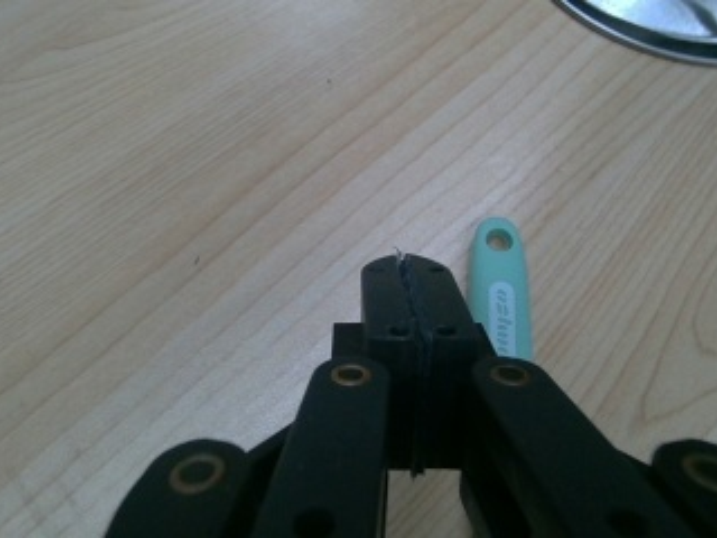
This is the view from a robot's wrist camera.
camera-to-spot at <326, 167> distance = 161 mm
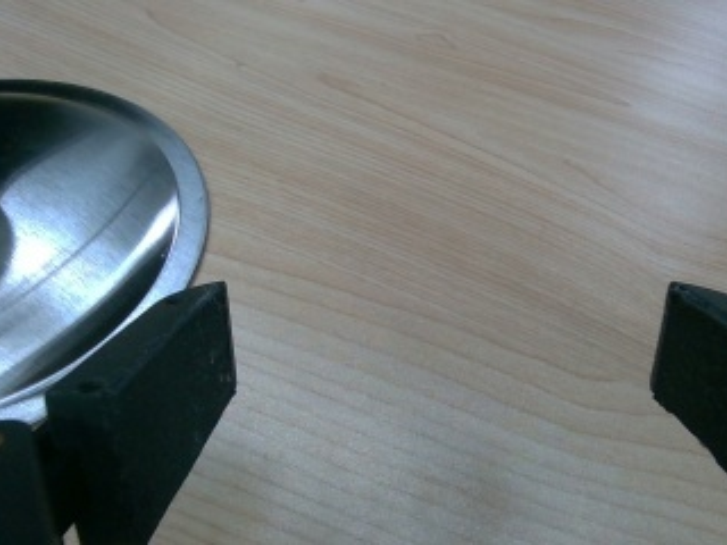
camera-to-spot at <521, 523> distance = 124 mm
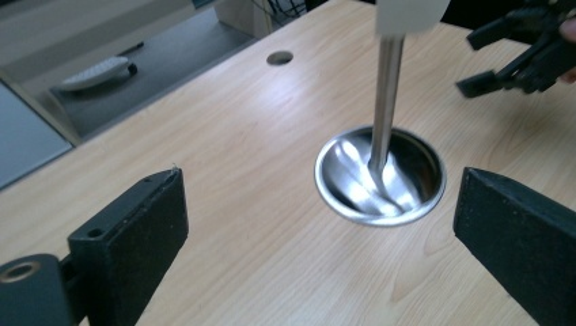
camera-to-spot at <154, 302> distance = 289 mm
